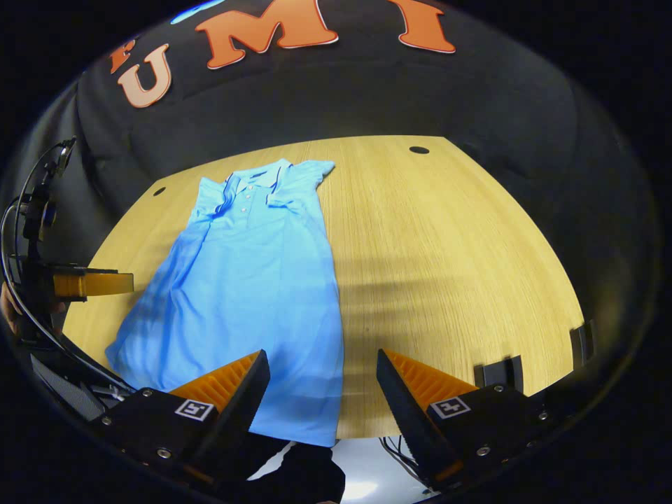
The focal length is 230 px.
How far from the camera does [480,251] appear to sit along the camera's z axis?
26.2cm

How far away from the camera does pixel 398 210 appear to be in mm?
336

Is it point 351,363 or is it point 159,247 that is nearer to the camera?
point 351,363

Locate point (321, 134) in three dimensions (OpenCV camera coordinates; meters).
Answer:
(-0.036, -0.401, 0.589)

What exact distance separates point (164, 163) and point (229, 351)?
0.827m

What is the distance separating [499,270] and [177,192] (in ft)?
2.508

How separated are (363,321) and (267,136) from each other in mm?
648

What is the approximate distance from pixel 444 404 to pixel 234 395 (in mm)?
95

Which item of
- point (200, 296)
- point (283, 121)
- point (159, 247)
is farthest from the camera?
point (283, 121)

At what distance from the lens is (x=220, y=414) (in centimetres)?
6.0

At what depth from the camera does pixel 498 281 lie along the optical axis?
0.747 ft

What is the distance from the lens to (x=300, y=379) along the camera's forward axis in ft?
0.585

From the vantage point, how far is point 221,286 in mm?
264

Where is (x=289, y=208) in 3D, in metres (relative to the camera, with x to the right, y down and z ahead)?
(-0.075, -0.080, 0.355)

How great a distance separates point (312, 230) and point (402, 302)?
0.161 m

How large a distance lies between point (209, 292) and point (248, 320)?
79 millimetres

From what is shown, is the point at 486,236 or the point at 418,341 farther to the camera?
the point at 486,236

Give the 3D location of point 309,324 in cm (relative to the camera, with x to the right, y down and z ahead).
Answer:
(-2.6, 8.3, 21.6)

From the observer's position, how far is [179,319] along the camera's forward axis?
228 millimetres

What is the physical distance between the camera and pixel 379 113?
0.519 meters

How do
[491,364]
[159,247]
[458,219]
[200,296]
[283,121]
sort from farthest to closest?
[283,121] → [159,247] → [458,219] → [200,296] → [491,364]

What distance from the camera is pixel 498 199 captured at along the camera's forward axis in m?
0.336

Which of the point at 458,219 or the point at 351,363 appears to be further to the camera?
the point at 458,219
